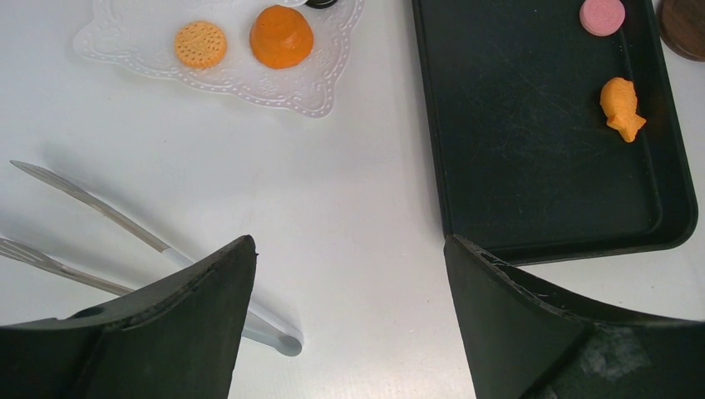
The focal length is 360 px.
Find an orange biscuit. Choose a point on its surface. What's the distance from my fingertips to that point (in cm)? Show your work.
Where the fingertips would meet: at (350, 243), depth ≈ 14.9 cm
Orange biscuit: at (199, 44), depth ≈ 33.9 cm
Forward = object depth - fingertip depth = 33.9 - 14.9 = 19.0 cm
Right of the fingertips ≈ -14.6 cm
Down from the fingertips ≈ -16.7 cm
Distance = √(forward² + right² + down²) = √(19.0² + (-14.6)² + (-16.7)²) = 29.2 cm
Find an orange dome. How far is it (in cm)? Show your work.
Pixel: (283, 36)
Opposite edges: (253, 25), (310, 51)
Size in pixels = √((310 - 253)² + (51 - 25)²) = 63 px
Physical size ≈ 5.7 cm
Distance = focal length · physical size / size in pixels = 360 · 5.7 / 63 = 32.6 cm
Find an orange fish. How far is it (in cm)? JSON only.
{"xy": [621, 107], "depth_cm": 34.6}
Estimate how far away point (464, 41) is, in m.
0.37
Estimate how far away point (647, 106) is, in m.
0.36
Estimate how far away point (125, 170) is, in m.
0.33
